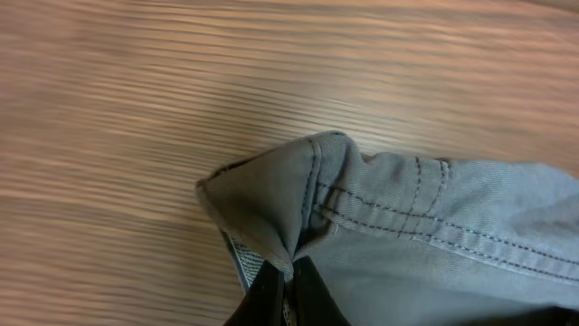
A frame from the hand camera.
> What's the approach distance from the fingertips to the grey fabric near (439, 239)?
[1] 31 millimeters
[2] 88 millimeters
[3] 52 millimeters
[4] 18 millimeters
[3] 52 millimeters
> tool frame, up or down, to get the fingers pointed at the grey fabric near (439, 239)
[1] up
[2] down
[2] down
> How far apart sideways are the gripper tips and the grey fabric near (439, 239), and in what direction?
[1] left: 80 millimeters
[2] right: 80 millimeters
[2] right: 80 millimeters
